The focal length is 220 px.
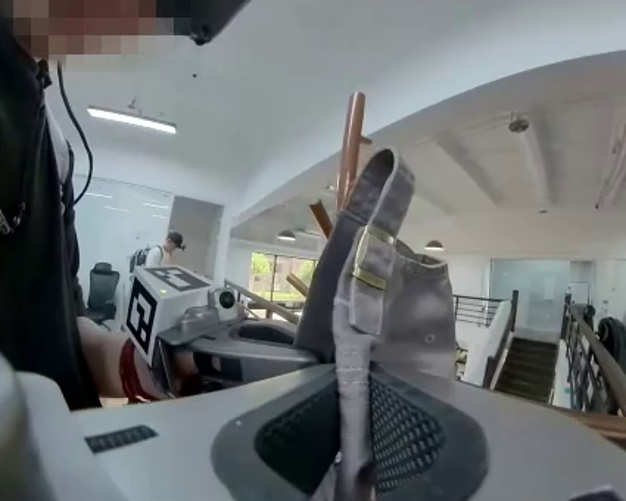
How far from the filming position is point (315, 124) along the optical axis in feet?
6.172

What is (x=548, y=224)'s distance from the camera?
3.446 metres

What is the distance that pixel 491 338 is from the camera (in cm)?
342.6

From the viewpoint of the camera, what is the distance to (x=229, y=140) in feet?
12.572

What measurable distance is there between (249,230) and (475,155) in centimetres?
530.6

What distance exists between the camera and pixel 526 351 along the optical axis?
11.394 feet

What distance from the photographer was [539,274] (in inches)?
150.78

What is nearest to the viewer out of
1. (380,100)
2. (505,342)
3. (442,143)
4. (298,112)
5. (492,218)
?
(380,100)

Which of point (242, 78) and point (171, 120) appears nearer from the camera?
point (242, 78)

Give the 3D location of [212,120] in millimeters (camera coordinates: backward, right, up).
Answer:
(-3440, -1743, 2160)

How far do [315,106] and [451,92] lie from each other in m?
1.561

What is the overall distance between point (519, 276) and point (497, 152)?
3652 millimetres

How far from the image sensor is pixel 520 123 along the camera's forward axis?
1.304 metres

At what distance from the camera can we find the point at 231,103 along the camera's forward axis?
3056 mm

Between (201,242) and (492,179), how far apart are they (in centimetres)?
598.7

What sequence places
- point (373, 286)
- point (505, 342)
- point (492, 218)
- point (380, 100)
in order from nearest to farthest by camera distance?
1. point (373, 286)
2. point (380, 100)
3. point (505, 342)
4. point (492, 218)

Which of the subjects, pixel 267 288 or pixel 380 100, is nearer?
pixel 380 100

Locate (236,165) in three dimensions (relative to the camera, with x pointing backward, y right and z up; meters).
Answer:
(-3.946, -1.413, 1.518)

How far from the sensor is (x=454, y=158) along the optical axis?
3321mm

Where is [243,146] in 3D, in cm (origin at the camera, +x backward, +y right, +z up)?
(-398.1, -132.3, 190.5)

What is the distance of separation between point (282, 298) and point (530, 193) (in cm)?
681.6

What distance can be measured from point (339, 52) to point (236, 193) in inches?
111.92

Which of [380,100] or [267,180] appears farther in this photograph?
[267,180]
